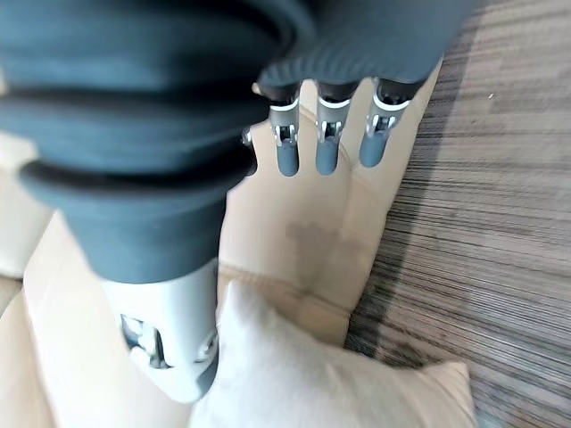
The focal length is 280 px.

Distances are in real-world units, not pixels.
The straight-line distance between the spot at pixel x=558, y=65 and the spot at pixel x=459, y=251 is 39.7 cm.
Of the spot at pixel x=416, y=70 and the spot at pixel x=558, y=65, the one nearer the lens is the spot at pixel x=416, y=70.
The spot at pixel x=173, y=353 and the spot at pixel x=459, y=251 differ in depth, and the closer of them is the spot at pixel x=173, y=353.
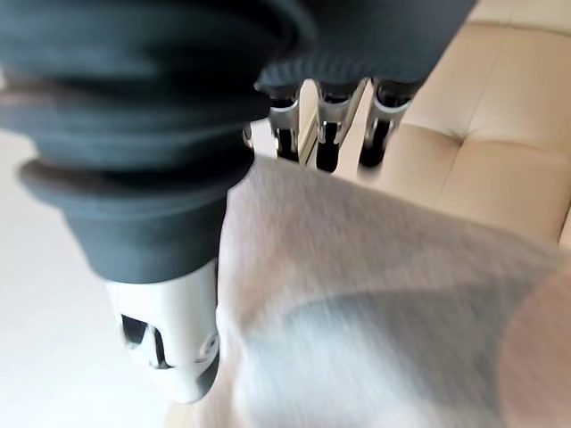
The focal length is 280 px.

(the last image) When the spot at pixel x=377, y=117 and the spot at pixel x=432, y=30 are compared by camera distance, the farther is the spot at pixel x=377, y=117.
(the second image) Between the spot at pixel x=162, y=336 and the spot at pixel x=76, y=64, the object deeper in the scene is the spot at pixel x=162, y=336.
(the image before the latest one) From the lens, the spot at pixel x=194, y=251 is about 6.2 cm away.
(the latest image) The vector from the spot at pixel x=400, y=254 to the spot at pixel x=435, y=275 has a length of 1.6 cm.
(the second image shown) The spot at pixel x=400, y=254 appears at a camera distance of 12.1 cm.
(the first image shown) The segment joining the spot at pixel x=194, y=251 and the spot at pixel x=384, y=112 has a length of 11.4 cm.
